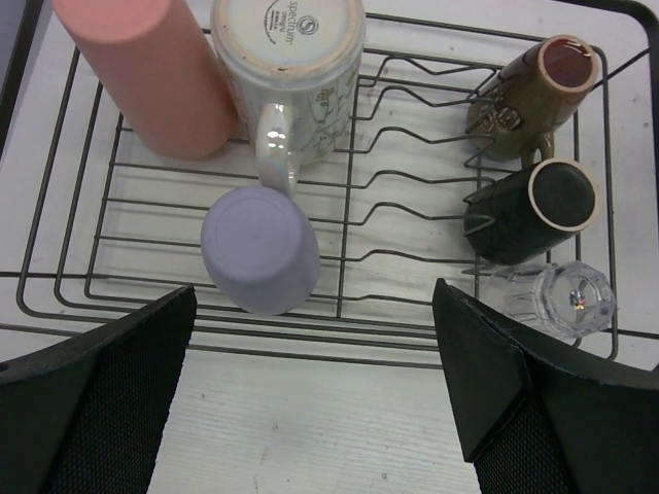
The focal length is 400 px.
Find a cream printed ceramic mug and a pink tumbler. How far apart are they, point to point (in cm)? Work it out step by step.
Cream printed ceramic mug: at (289, 54), depth ≈ 21.3 cm
Pink tumbler: at (147, 50), depth ≈ 20.9 cm
Offset in the image plane ≈ 7.4 cm
Depth offset = 21.3 - 20.9 = 0.4 cm
Total distance = √(offset in the image plane² + depth offset²) = √(7.4² + 0.4²) = 7.4 cm
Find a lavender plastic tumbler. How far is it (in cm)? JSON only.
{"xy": [259, 242], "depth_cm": 20.6}
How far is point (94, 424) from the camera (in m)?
0.088
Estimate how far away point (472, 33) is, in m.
0.387
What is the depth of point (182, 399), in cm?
31.1
